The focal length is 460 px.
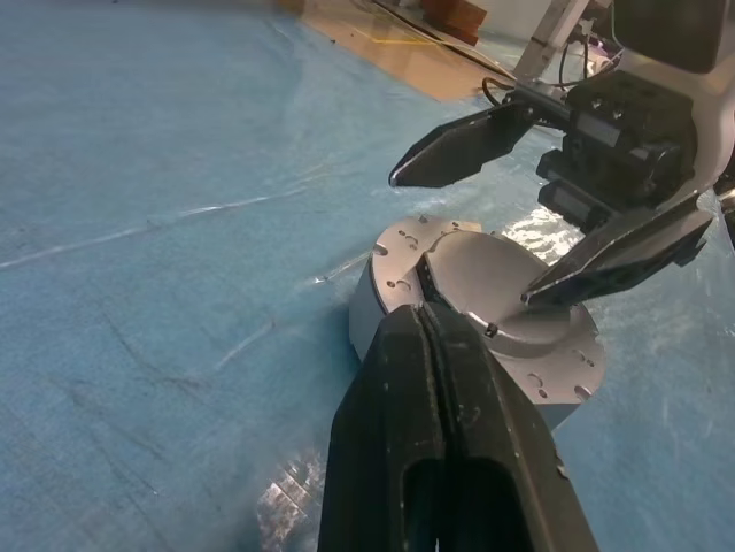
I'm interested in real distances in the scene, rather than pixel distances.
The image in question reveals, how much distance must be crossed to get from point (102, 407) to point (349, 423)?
0.09 metres

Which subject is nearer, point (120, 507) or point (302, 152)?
point (120, 507)

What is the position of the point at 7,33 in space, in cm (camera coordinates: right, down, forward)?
(-22.2, -15.2, 27.3)

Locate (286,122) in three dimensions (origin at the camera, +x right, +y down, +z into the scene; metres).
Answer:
(-0.057, -0.110, 0.314)

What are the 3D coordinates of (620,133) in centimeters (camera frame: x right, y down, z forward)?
(9.5, -5.6, 16.9)

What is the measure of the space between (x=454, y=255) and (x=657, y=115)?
0.09 meters

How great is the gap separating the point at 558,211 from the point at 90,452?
199 mm

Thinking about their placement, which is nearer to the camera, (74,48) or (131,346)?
(131,346)

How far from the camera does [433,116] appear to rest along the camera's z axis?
1.467 feet

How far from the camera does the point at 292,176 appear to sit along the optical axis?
25.9cm

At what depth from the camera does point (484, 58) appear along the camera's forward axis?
82.9 cm

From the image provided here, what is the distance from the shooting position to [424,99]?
48.6cm

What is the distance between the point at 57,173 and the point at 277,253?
3.98 inches

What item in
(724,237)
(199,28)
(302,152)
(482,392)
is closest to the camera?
(482,392)

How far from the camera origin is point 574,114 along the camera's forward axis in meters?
0.18

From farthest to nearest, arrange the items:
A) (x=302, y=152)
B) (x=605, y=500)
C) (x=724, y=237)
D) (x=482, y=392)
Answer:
1. (x=724, y=237)
2. (x=302, y=152)
3. (x=605, y=500)
4. (x=482, y=392)

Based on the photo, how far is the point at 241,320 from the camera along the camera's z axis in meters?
0.17

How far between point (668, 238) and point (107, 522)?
0.18 meters

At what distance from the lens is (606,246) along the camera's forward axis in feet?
0.48

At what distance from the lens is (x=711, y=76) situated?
16.0cm

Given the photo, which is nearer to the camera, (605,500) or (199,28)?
(605,500)

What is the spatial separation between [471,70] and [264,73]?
0.45 metres

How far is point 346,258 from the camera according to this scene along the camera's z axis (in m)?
0.22
